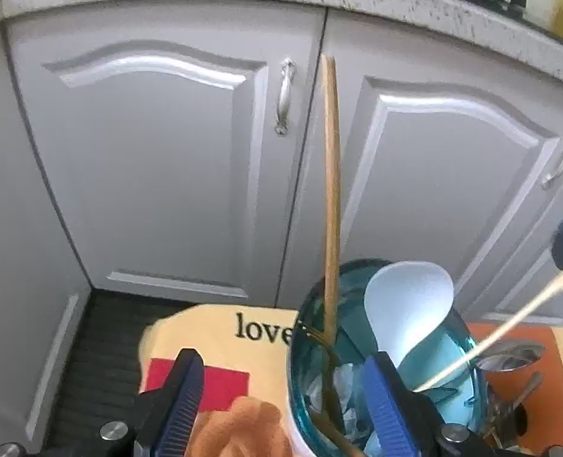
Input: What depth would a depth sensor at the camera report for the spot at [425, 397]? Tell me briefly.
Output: Approximately 8.8 centimetres.
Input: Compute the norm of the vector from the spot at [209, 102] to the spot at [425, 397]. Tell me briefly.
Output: Best guess: 46.9 centimetres.
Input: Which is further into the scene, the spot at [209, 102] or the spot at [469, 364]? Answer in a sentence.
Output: The spot at [209, 102] lies farther out.
